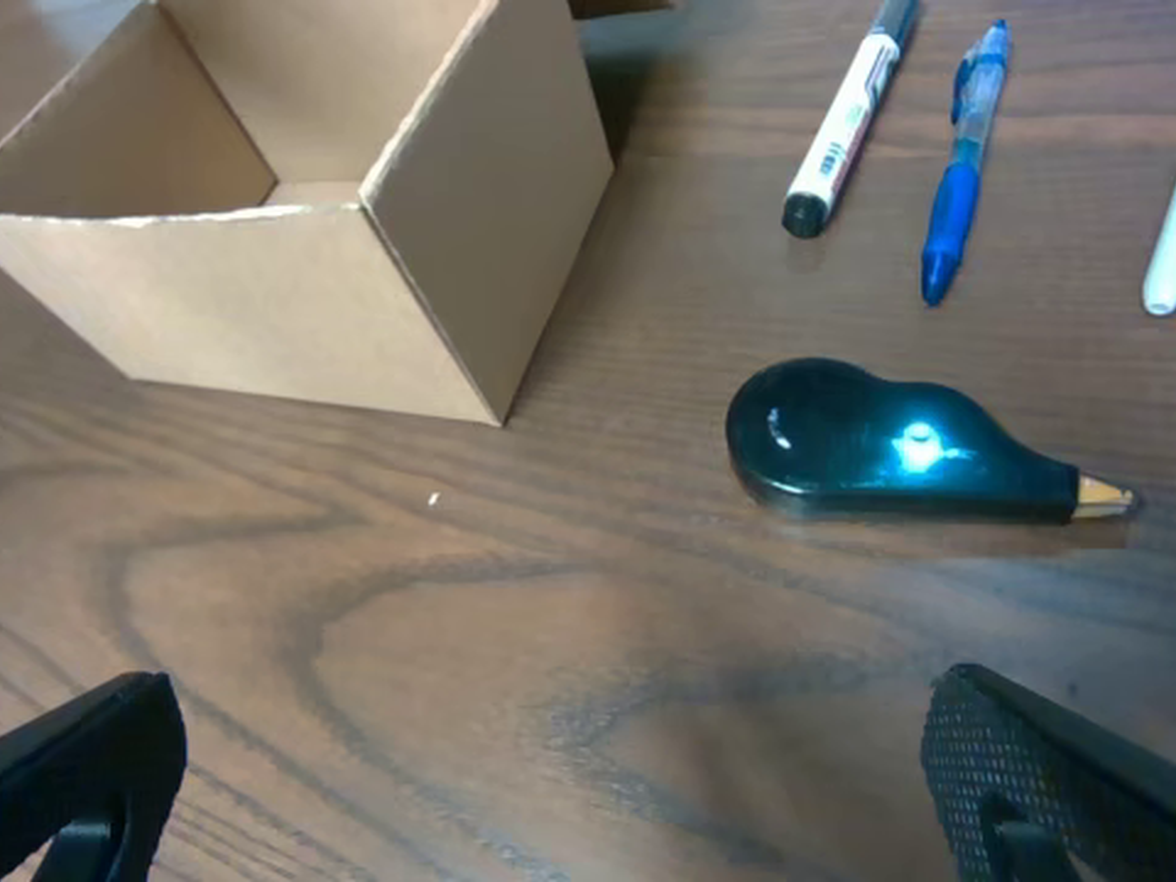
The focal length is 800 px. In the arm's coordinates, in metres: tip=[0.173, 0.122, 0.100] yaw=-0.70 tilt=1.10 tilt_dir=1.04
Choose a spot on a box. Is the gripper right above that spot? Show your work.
Box: pixel (275, 113)
Spot straight below the gripper: (701, 875)
Gap right in the image: about -0.158 m
Gap up in the image: about 0.317 m
Image right, in the arm's axes = (cos(yaw), sin(yaw)) = (cos(-0.70), sin(-0.70)) = (0.765, -0.644)
Image up, in the arm's axes = (-sin(yaw), cos(yaw)) = (0.644, 0.765)
Move = gap right * image right + gap up * image up = -0.158 * (0.765, -0.644) + 0.317 * (0.644, 0.765) = (0.083, 0.344) m
Goal = tip + move = (0.173, 0.122) + (0.083, 0.344) = (0.256, 0.466) m
Length of the move = sqrt(0.083^2 + 0.344^2) = 0.354 m
Lined up (within 0.02 m)? 0.354 >= 0.02, so no
